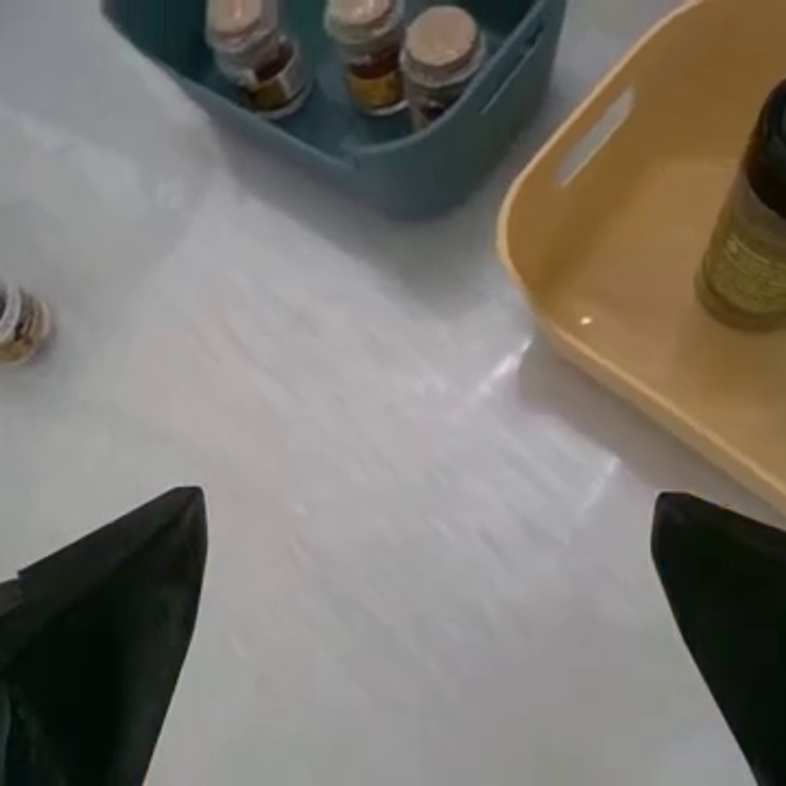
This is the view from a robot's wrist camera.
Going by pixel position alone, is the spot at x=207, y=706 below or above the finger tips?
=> In the frame, the spot at x=207, y=706 is below the finger tips.
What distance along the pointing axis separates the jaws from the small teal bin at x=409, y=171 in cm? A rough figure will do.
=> About 21 centimeters.
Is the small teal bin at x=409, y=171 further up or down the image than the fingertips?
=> In the image, the small teal bin at x=409, y=171 appears further up.
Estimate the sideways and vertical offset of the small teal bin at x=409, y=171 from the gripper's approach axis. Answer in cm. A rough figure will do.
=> 1 centimeter right, 4 centimeters up.
